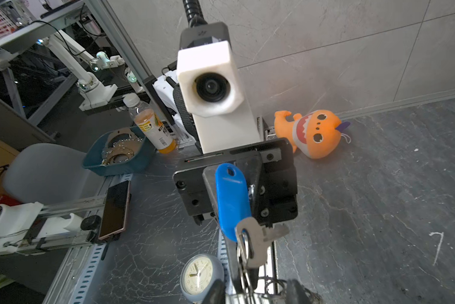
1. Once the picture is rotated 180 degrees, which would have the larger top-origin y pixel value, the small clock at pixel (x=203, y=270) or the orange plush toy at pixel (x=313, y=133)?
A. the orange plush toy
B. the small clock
A
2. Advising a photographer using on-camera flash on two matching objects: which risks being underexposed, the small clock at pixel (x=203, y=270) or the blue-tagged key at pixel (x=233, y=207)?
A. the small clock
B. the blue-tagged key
A
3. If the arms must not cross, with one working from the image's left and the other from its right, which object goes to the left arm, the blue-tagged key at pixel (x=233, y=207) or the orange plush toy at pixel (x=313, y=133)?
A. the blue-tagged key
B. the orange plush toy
A
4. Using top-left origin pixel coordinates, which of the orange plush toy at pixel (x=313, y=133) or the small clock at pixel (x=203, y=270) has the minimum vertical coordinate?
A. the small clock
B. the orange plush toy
B
